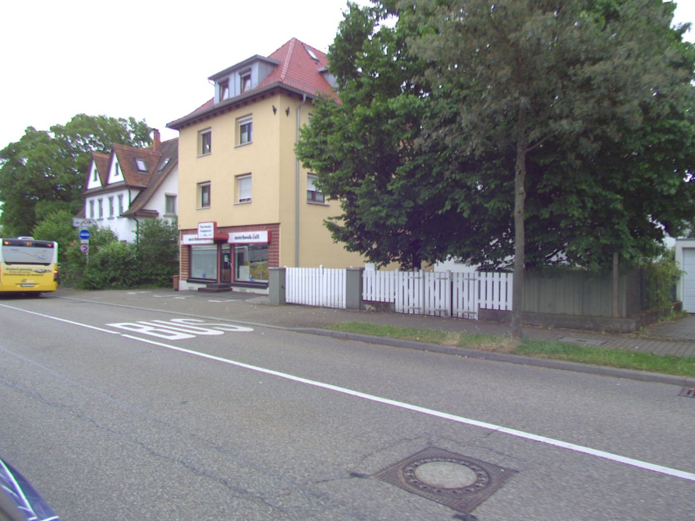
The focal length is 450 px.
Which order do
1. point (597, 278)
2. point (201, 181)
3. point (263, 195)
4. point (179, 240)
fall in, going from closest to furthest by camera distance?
1. point (597, 278)
2. point (263, 195)
3. point (201, 181)
4. point (179, 240)

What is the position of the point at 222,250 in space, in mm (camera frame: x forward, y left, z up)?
(23683, 6464, 493)

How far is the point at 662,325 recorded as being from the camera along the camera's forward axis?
9.89m

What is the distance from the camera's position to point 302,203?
69.9 ft

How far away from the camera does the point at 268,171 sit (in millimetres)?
20710

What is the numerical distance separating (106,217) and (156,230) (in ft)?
24.2

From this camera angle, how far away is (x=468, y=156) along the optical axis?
9.38m

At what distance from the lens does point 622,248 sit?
886 cm

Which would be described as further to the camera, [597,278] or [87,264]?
[87,264]

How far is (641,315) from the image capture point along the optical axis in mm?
9003

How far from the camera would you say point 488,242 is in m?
10.7

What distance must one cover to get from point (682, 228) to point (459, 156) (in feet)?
20.6

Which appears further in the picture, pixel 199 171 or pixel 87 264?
pixel 87 264

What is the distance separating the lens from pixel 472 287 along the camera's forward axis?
1095 centimetres

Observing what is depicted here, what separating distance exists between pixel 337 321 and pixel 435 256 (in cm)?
298

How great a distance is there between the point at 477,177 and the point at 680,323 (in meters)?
6.23

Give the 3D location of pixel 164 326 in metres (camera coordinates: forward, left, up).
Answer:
(11.65, 4.61, -1.63)

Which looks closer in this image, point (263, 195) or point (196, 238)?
point (263, 195)

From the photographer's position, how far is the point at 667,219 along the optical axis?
10.6 meters

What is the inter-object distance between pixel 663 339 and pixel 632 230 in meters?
2.14

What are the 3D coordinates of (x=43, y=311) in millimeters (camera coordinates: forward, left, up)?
(16763, 10915, -1757)

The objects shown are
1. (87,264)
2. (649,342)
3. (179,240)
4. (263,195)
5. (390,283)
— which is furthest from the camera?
(179,240)

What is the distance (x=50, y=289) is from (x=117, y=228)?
10.7m
